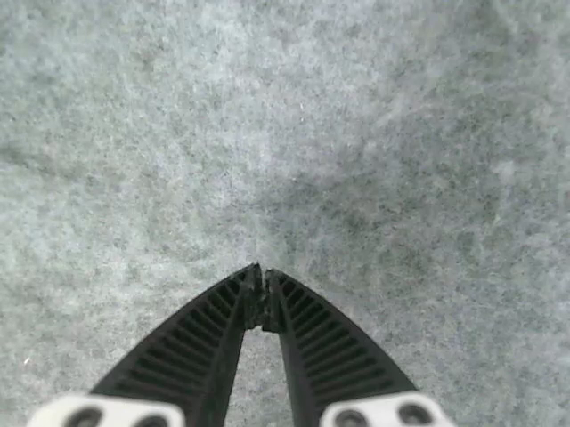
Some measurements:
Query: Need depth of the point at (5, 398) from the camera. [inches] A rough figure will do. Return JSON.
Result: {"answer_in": 6}
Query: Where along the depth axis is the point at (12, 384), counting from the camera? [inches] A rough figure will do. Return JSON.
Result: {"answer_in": 6}
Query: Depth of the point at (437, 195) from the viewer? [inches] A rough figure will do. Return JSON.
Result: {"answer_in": 5}
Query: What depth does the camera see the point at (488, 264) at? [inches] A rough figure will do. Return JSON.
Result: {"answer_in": 5}
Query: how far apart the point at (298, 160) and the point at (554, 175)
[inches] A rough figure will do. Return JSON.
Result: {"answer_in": 3}
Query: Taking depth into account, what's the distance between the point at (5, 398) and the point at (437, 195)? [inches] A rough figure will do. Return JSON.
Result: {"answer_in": 7}
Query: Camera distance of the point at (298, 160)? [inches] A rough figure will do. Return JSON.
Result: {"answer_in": 5}
